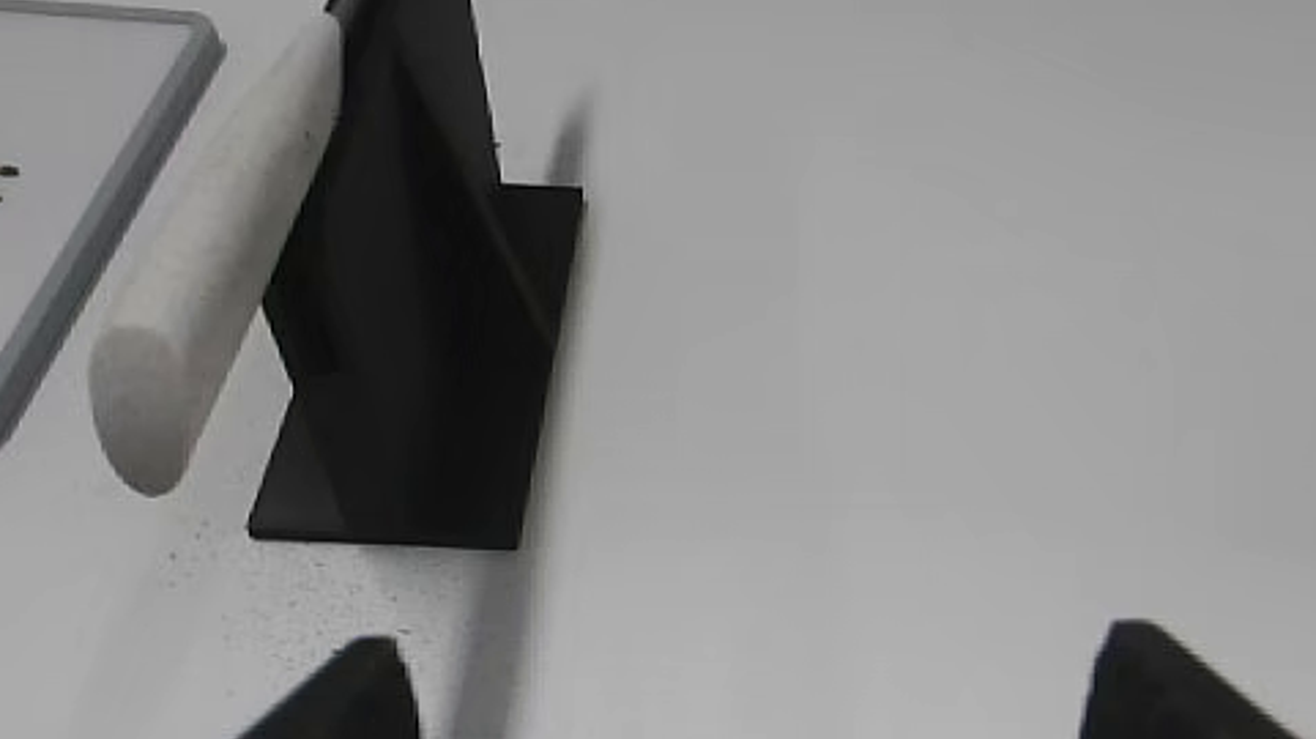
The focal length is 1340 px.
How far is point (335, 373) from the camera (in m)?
0.336
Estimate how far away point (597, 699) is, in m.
0.365
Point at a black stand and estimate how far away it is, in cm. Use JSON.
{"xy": [419, 286], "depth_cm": 37.9}
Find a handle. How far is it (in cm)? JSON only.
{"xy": [181, 313], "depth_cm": 24.8}
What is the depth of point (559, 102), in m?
0.526
